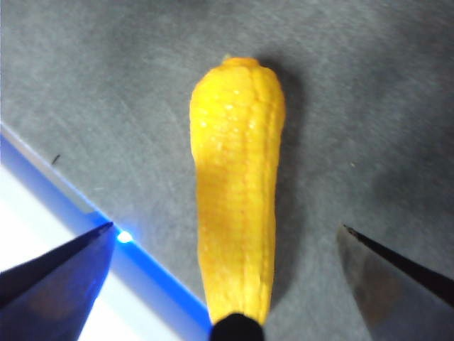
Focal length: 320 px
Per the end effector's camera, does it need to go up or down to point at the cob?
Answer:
up
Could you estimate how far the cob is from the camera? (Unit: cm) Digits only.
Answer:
13
